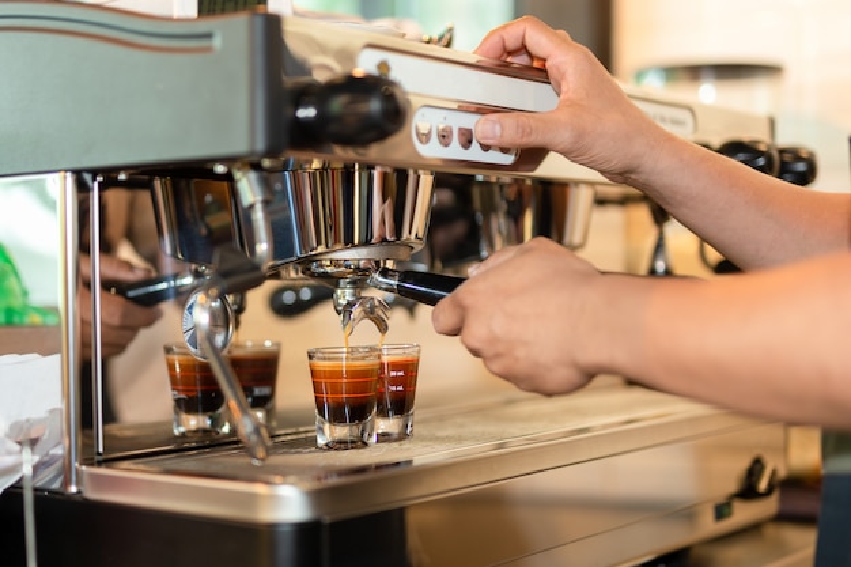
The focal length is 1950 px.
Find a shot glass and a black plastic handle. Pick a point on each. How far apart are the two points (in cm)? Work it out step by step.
Shot glass: at (344, 394), depth ≈ 120.3 cm
Black plastic handle: at (347, 110), depth ≈ 105.6 cm
Gap in the image plane ≈ 16.3 cm
Depth gap = 120.3 - 105.6 = 14.7 cm
Total distance = √(gap in the image plane² + depth gap²) = √(16.3² + 14.7²) = 21.9 cm
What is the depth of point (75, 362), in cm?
117.4
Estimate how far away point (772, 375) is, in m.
0.994
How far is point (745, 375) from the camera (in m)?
1.003
